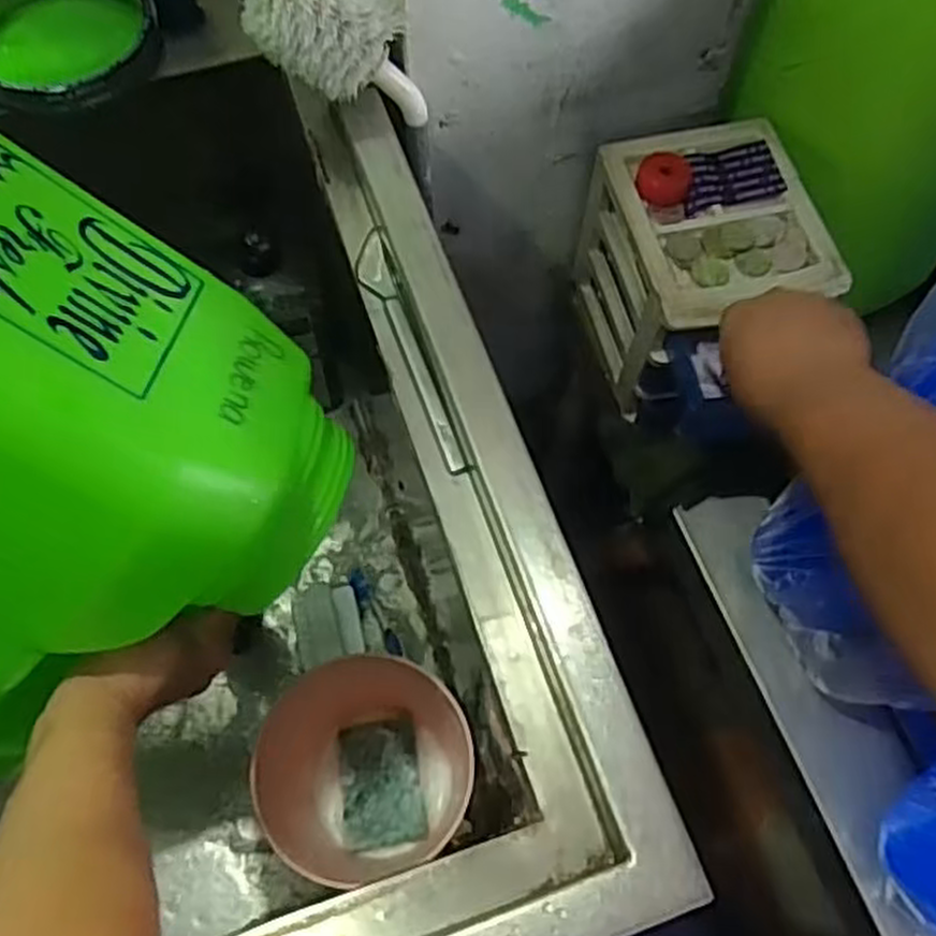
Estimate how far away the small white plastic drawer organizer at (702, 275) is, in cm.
64.5
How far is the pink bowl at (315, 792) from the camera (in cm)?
66.5
